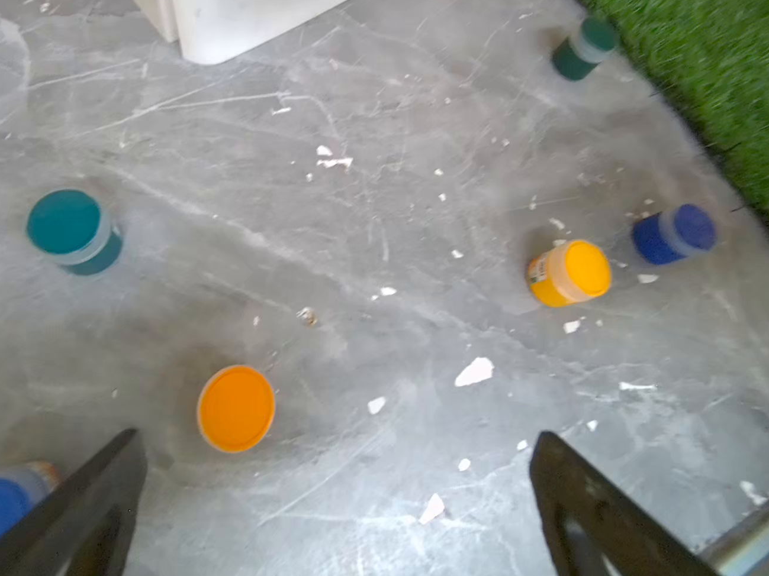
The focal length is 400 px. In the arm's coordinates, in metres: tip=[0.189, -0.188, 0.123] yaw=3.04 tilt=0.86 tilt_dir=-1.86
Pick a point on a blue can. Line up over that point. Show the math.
Blue can: at (674, 235)
Where the gripper would land: (283, 420)
Error right in the picture ≈ 0.254 m
Error up in the picture ≈ 0.104 m
Picture right, in the arm's axes = (cos(yaw), sin(yaw)) = (cos(3.04), sin(3.04)) = (-0.995, 0.101)
Picture up, in the arm's axes = (-sin(yaw), cos(yaw)) = (-0.101, -0.995)
Move = error right × picture right + error up × picture up = 0.254 × (-0.995, 0.101) + 0.104 × (-0.101, -0.995) = (-0.263, -0.078) m
Goal = tip + move = (0.189, -0.188) + (-0.263, -0.078) = (-0.074, -0.266) m
Distance to move = √((-0.263)² + (-0.078)²) = 0.274 m
Lined up before moving (within 0.02 m)? 0.274 ≥ 0.02, so no
